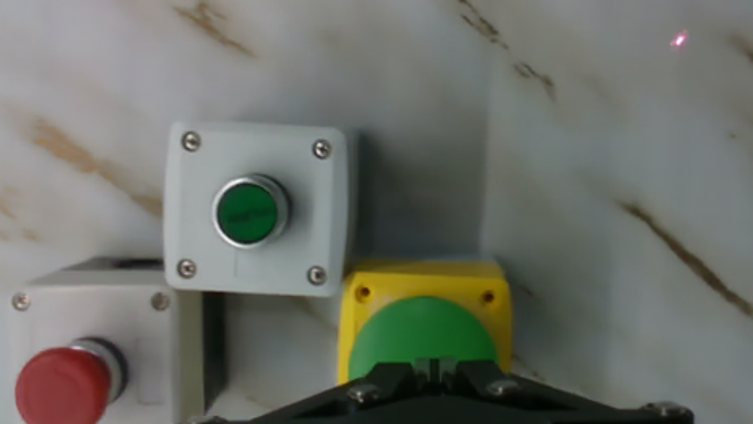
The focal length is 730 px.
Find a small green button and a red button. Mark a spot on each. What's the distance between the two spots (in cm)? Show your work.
Small green button: pixel (250, 210), depth ≈ 28.6 cm
Red button: pixel (62, 389), depth ≈ 27.5 cm
Gap in the image plane ≈ 9.4 cm
Depth gap = 28.6 − 27.5 = 1.1 cm
Straight-line distance = √(gap in the image plane² + depth gap²) = √(9.4² + 1.1²) = 9.5 cm
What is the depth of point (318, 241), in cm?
29.7
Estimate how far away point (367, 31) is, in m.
0.364
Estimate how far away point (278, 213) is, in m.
0.286
